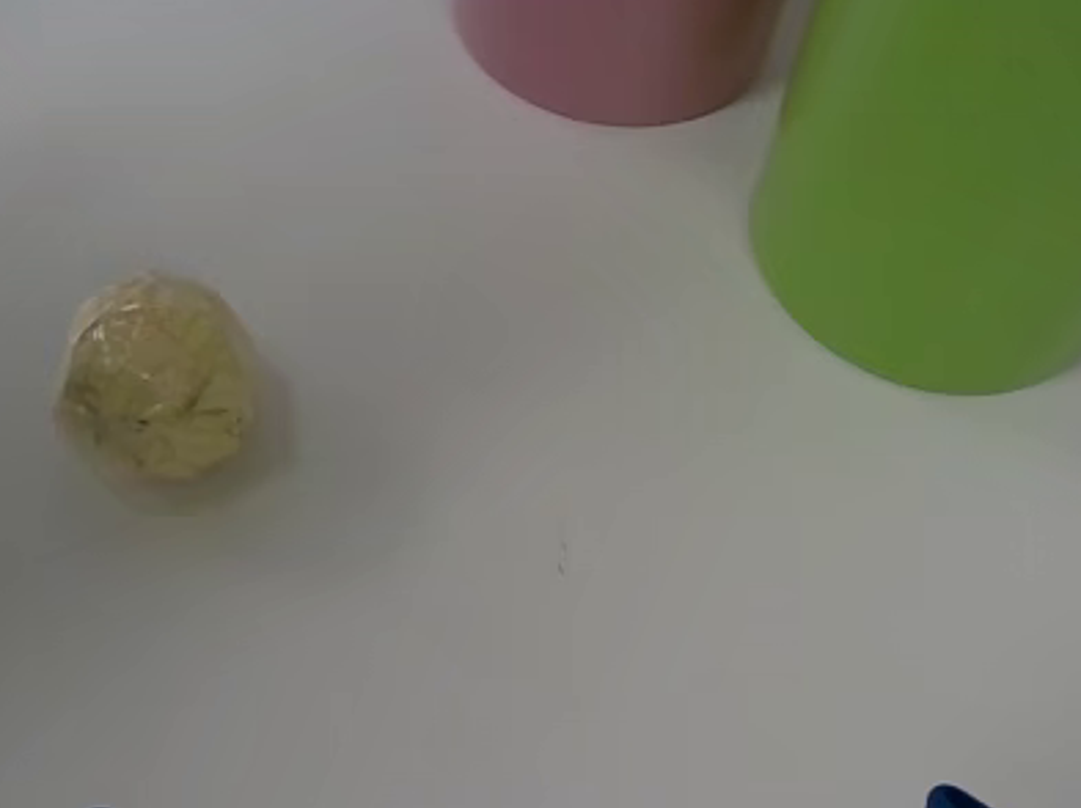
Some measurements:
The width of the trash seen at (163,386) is 59mm.
